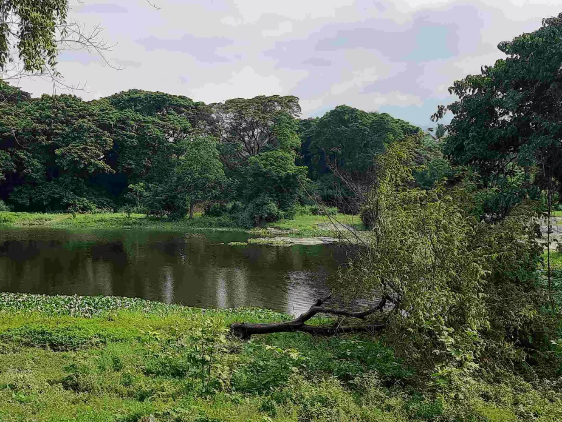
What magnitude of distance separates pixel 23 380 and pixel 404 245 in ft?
23.7

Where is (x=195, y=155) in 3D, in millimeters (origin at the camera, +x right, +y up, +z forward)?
(-8503, 5421, 54753)

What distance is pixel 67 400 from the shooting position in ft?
26.7

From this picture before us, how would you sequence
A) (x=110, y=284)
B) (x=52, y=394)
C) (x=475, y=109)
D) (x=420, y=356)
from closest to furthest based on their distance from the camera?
(x=52, y=394)
(x=420, y=356)
(x=475, y=109)
(x=110, y=284)

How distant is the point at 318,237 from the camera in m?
45.8

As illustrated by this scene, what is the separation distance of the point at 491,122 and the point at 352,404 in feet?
34.6

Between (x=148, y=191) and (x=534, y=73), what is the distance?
49.9 metres

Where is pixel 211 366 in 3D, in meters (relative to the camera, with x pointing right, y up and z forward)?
(-1.20, -2.67, 9.44)

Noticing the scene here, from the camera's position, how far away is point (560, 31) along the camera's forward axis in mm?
14740

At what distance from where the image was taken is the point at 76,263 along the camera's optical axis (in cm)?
2931

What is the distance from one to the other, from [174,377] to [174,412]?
82.4 inches

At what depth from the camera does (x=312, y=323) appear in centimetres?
1389

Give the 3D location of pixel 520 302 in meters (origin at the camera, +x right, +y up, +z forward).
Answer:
(4.31, -1.72, 11.22)

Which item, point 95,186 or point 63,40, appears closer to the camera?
point 63,40

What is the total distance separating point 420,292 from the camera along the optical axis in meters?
10.3

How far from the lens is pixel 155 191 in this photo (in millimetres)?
58205

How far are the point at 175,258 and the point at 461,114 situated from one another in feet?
67.4

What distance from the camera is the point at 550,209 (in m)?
13.7

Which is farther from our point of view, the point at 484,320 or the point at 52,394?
the point at 484,320

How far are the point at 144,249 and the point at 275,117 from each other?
38116 millimetres

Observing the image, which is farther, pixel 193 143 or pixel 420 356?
pixel 193 143

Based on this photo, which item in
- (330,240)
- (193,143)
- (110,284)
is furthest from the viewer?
(193,143)

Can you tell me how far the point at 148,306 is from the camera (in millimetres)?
18918
